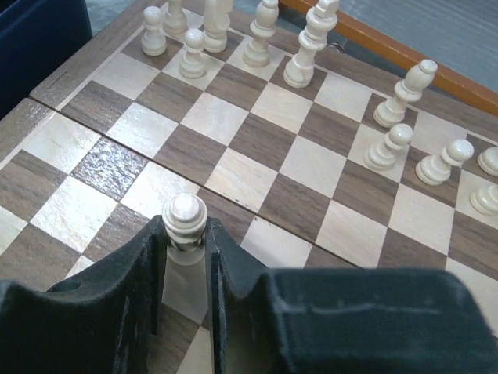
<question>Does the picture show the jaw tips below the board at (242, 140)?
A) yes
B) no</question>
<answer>A</answer>
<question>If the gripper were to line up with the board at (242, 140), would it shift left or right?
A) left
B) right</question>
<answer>B</answer>
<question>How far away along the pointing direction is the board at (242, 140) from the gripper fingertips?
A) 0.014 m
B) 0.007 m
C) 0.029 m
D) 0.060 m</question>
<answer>D</answer>
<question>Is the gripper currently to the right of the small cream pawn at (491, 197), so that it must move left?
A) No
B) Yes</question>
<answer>A</answer>
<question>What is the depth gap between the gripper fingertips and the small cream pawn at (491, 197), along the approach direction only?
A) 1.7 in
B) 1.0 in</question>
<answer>B</answer>
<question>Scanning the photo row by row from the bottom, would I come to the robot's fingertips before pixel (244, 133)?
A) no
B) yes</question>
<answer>B</answer>
